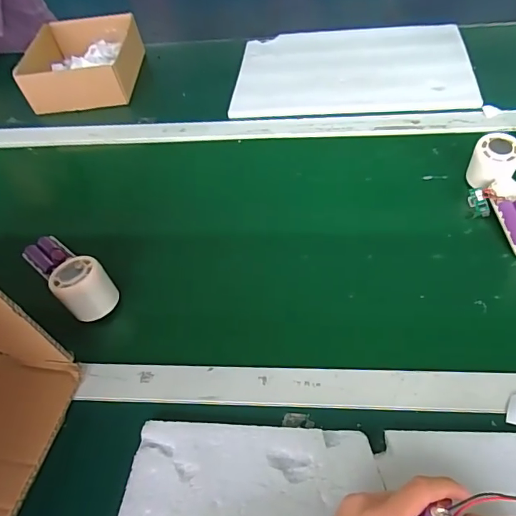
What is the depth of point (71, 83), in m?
0.789
